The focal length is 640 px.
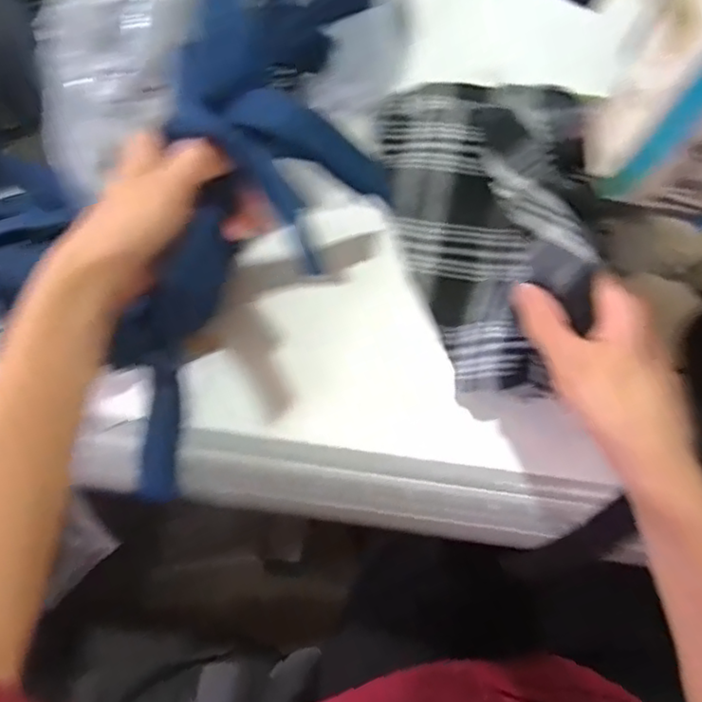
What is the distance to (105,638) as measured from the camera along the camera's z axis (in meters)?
0.558

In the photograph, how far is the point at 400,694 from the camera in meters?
0.491

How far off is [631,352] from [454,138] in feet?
0.664

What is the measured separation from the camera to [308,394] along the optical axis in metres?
0.414

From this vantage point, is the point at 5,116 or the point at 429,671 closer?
the point at 5,116

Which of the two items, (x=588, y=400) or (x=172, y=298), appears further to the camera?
(x=172, y=298)

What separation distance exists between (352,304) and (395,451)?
0.326 feet

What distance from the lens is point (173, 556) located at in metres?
1.014

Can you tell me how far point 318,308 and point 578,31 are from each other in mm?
322

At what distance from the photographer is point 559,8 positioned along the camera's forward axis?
0.512m

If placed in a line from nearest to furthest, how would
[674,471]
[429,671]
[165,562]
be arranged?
[674,471] → [429,671] → [165,562]

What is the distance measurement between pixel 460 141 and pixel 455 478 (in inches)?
9.04

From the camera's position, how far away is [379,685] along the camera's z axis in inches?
19.45

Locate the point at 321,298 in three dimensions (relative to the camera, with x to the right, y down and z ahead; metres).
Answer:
(-0.020, -0.035, 0.420)

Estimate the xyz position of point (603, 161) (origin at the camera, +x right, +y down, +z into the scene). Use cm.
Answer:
(13.8, -10.3, 34.7)

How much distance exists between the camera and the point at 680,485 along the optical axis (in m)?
0.306

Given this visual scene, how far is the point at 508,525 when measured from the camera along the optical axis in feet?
1.276

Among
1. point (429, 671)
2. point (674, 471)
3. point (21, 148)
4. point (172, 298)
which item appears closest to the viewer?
point (674, 471)

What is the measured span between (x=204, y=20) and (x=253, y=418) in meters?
0.228

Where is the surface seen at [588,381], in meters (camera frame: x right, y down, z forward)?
(0.122, 0.016, 0.326)

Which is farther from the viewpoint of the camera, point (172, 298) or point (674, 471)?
point (172, 298)

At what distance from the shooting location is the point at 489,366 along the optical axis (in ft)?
1.230

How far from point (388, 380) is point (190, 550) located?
737mm
